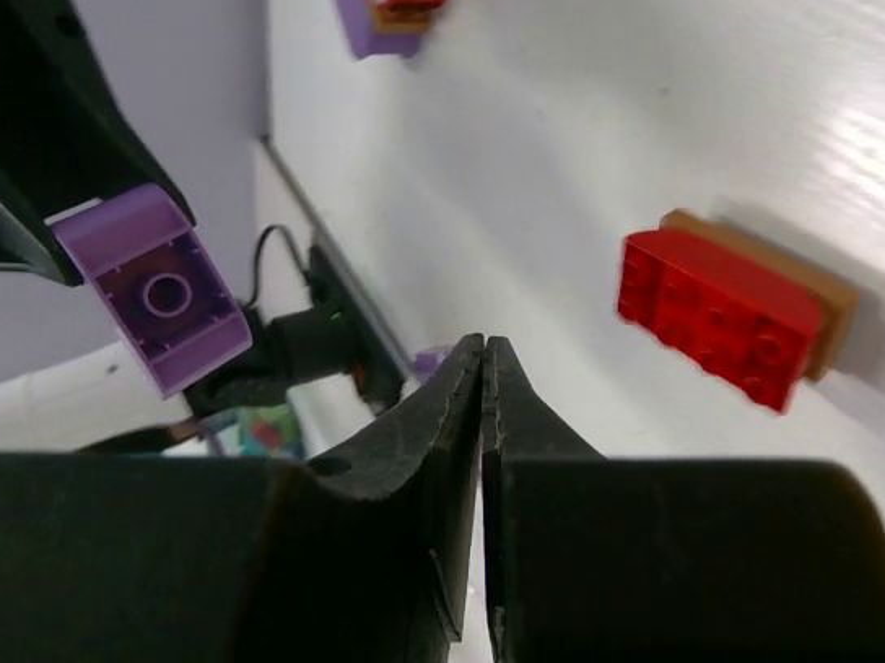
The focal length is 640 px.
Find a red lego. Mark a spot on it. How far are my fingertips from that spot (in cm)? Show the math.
Where the fingertips would meet: at (484, 348), depth ≈ 14.9 cm
Red lego: at (742, 320), depth ≈ 17.9 cm
Forward = object depth - fingertip depth = 17.9 - 14.9 = 3.0 cm
Right of the fingertips ≈ 7.1 cm
Down from the fingertips ≈ -0.4 cm
Total distance = √(forward² + right² + down²) = √(3.0² + 7.1² + (-0.4)²) = 7.7 cm
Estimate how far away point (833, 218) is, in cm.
18.5
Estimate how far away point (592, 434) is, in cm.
30.8
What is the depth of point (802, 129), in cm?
18.8
